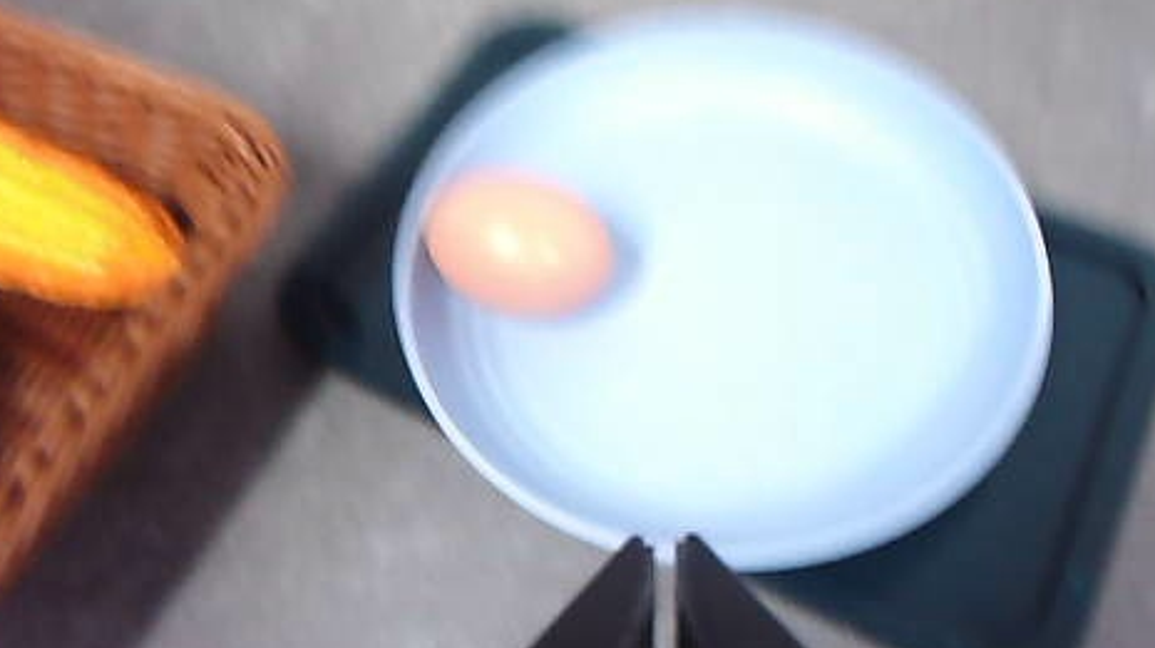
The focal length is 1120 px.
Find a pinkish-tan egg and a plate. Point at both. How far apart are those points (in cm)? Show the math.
Pinkish-tan egg: pixel (515, 242), depth ~ 33.9 cm
Plate: pixel (806, 358), depth ~ 35.5 cm
Offset across the image ~ 9.7 cm
Depth offset = 35.5 - 33.9 = 1.6 cm
Distance = sqrt(offset across the image**2 + depth offset**2) = sqrt(9.7**2 + 1.6**2) = 9.8 cm
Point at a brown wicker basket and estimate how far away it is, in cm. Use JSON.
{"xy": [28, 463], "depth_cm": 27.7}
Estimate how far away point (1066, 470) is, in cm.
34.1
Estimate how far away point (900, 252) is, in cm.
37.2
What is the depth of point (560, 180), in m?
0.387
